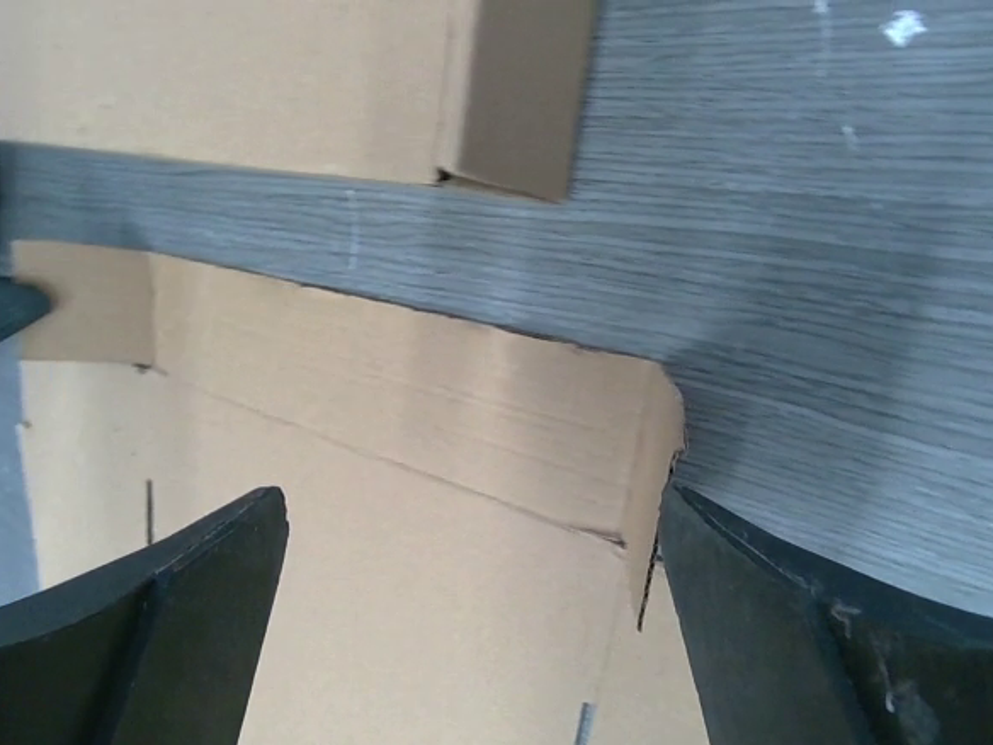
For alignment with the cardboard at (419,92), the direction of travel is left.
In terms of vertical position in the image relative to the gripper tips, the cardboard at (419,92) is further up.
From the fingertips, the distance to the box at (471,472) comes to 90 mm.
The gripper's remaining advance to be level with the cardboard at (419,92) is 76 mm.
